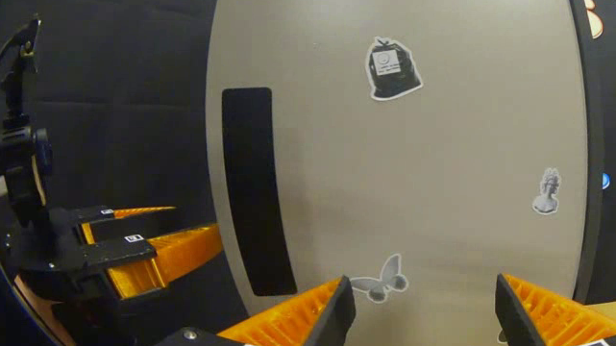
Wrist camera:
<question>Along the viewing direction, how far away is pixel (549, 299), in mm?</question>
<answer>It's roughly 90 millimeters from the lens.</answer>
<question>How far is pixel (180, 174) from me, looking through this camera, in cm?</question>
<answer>That's 99.6 centimeters.</answer>
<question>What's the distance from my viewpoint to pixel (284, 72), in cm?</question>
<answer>20.1 centimeters from the camera.</answer>
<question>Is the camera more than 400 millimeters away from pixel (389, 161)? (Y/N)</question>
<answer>N</answer>
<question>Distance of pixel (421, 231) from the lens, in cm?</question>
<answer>Pixel (421, 231) sits about 20.8 centimeters away.</answer>
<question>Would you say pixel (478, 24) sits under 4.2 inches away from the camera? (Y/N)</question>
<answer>N</answer>
